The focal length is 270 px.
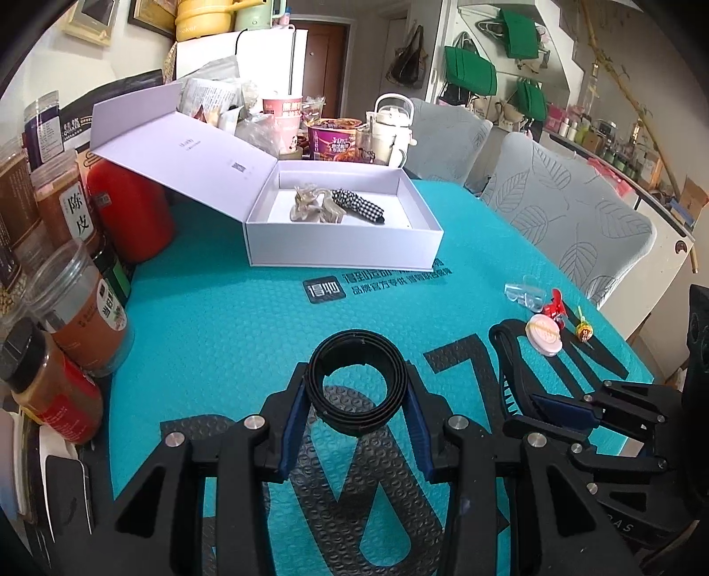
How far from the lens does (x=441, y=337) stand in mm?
253

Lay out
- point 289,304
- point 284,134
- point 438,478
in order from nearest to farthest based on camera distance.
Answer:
point 438,478, point 289,304, point 284,134

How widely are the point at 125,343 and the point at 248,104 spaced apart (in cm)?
69.7

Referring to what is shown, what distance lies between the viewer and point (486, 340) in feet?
0.83

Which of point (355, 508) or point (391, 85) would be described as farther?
point (391, 85)

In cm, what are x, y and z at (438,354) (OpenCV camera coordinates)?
(7.9, 5.0, 23.8)

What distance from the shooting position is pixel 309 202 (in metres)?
0.35

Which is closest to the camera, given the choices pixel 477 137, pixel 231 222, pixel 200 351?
pixel 200 351

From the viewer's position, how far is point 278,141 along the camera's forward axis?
46.1cm

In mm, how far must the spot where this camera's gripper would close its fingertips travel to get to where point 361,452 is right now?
84

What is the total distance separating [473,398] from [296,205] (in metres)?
0.33

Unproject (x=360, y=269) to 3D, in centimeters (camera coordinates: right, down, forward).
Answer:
(0.8, -3.5, 31.3)

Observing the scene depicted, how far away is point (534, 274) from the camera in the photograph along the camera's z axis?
354 mm

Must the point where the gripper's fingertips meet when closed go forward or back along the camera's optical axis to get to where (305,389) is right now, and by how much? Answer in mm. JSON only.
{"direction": "back", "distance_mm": 31}

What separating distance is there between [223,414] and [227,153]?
332 millimetres

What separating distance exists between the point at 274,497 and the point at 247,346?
128 mm

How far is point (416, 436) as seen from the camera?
8.2 cm

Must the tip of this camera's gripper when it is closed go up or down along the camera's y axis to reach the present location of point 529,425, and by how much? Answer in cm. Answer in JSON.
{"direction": "down", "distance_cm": 3.3}

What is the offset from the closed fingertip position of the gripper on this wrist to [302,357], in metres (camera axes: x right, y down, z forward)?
(-0.042, 0.014, 0.092)

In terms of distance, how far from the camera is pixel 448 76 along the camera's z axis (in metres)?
1.31

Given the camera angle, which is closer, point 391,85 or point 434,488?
point 434,488

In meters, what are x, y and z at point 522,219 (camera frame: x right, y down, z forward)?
(0.392, -0.185, 0.521)

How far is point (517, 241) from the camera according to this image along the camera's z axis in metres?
0.41

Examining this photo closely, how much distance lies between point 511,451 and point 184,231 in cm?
42.9

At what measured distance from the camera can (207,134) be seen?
0.31m

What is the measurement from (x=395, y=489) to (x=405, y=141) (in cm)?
66.0

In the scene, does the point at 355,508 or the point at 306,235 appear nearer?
the point at 355,508
